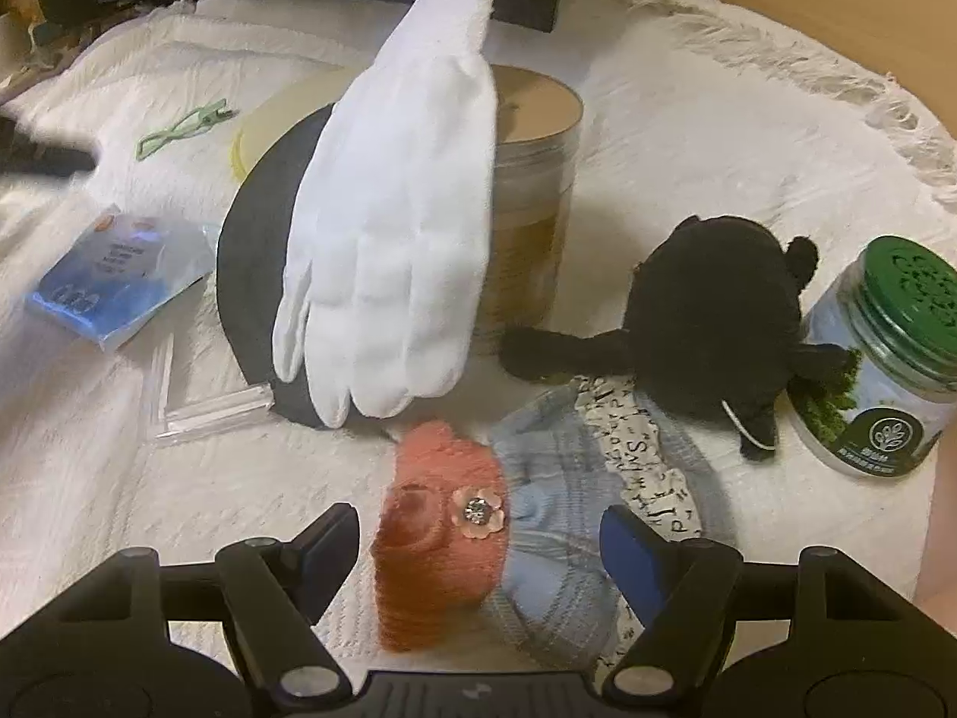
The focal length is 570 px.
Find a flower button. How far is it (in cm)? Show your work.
Location: (478, 513)
Endpoints: (450, 512), (503, 512)
Size in the image = 503 - 450 = 53 px
Physical size ≈ 1.6 cm
Distance = focal length * physical size / size in the image = 570 * 1.6 / 53 = 17.2 cm
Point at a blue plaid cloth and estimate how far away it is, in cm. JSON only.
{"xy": [568, 537], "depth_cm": 17.0}
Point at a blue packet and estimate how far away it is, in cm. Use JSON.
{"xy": [114, 278], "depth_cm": 24.1}
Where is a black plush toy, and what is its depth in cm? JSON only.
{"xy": [706, 308], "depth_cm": 18.7}
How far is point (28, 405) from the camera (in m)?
0.21
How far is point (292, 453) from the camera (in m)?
0.21
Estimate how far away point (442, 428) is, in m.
0.20
